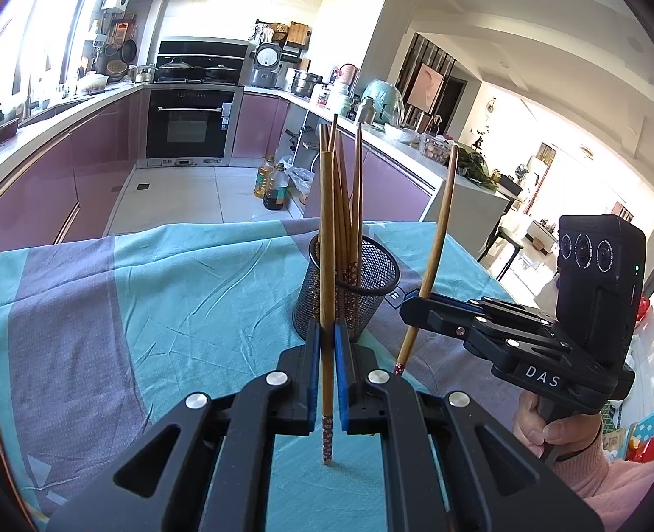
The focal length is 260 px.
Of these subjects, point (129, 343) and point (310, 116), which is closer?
point (129, 343)

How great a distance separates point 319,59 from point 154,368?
254.1 cm

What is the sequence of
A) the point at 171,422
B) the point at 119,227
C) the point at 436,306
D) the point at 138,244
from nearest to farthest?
the point at 171,422
the point at 436,306
the point at 138,244
the point at 119,227

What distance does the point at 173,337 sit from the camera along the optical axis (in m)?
0.198

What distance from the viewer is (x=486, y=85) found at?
313.8 centimetres

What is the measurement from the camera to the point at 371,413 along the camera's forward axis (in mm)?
64

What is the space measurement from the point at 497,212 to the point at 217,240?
1169mm

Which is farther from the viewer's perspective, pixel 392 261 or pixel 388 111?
pixel 388 111

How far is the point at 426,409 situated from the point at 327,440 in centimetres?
10.0

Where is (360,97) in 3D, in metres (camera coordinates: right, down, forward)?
(0.229, -1.132, 1.483)

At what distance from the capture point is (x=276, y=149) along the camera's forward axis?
212.2cm

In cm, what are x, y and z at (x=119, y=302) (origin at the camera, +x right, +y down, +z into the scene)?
(-20.3, 3.8, 19.5)

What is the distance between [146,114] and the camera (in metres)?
1.464

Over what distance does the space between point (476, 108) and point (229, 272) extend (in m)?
4.959

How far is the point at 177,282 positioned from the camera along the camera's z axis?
242 millimetres

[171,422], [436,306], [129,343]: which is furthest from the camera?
[129,343]

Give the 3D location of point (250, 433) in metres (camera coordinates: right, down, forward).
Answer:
(-0.018, 0.040, 0.051)

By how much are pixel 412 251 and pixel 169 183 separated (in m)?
1.967

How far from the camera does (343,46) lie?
1.496 metres

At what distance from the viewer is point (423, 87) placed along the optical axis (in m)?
2.890

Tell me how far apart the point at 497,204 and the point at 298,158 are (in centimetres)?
130.3

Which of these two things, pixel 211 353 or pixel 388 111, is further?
pixel 388 111

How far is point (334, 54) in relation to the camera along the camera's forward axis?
5.291 feet
